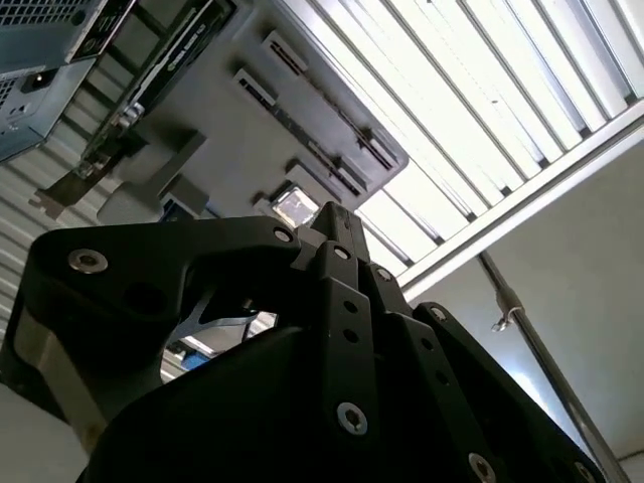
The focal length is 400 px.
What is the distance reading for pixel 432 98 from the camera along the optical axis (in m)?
0.335

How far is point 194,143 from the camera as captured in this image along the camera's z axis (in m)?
0.327

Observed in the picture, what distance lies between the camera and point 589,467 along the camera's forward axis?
7.8 centimetres

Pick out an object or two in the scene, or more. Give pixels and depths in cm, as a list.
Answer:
- processor (295, 206): 36.8 cm
- holder (230, 131): 34.3 cm

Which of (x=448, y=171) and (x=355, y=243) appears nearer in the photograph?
(x=355, y=243)

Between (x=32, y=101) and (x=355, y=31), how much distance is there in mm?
261

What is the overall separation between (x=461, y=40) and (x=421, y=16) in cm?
3.8

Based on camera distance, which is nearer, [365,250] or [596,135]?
[365,250]

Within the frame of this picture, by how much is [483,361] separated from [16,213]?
461 mm

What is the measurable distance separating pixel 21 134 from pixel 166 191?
0.126 meters

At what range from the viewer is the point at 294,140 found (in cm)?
34.5

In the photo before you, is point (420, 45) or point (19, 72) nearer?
point (19, 72)

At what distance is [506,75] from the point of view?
1.065 ft

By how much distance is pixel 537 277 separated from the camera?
0.923 m

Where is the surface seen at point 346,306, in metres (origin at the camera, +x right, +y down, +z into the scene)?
(0.006, 0.016, 0.095)

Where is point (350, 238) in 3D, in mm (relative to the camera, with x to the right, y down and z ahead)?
(10, -1, 137)

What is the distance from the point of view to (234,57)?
1.024ft

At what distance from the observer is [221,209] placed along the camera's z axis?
383mm
